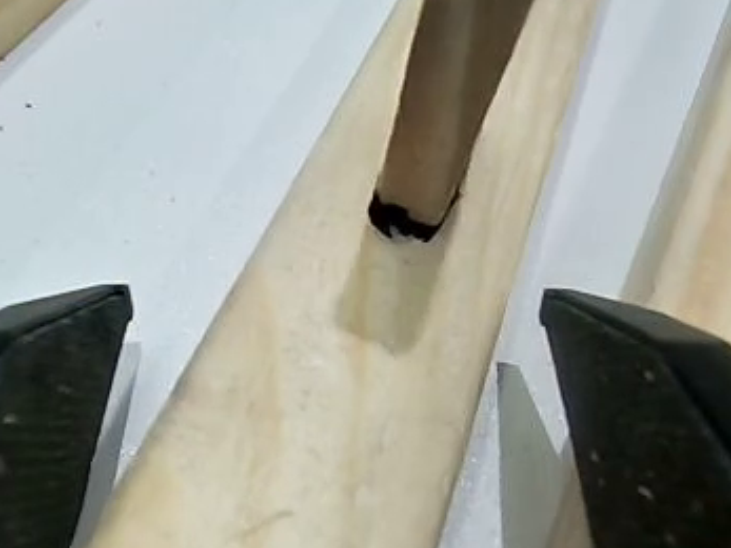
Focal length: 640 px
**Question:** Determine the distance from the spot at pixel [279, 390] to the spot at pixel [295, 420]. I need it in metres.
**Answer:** They're about 0.005 metres apart.

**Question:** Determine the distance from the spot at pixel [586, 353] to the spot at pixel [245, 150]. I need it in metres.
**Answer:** They're about 0.084 metres apart.

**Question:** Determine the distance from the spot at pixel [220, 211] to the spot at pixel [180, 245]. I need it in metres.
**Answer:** They're about 0.011 metres apart.

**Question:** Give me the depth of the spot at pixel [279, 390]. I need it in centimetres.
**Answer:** It's roughly 8.6 centimetres from the lens.

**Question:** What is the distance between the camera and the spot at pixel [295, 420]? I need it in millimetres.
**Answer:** That's 85 millimetres.

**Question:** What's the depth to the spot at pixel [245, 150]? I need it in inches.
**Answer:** Depth: 5.4 inches.

